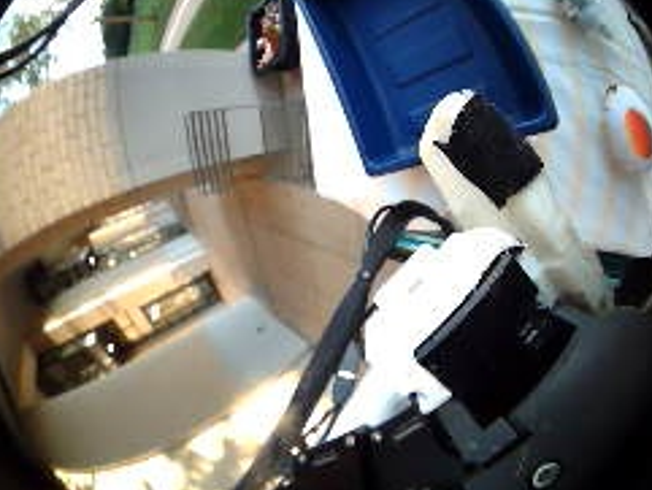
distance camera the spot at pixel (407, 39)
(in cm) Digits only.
20.2

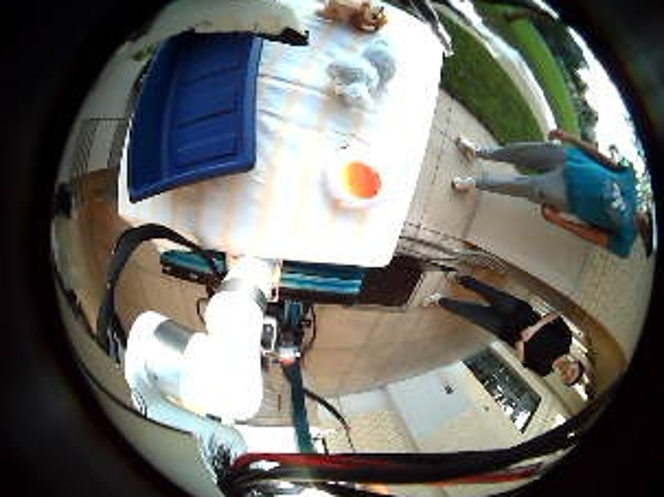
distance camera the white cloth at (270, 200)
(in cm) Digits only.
27.4

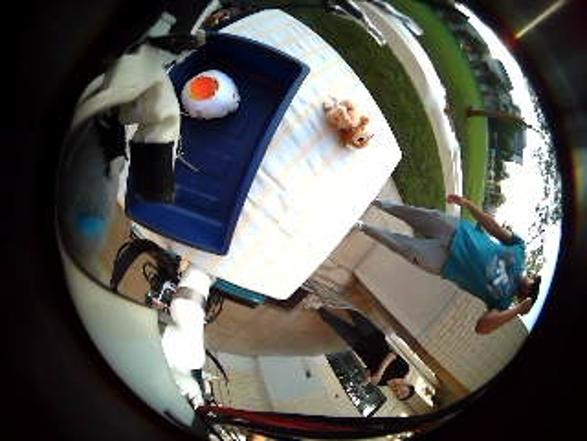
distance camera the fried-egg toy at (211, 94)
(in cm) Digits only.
16.6

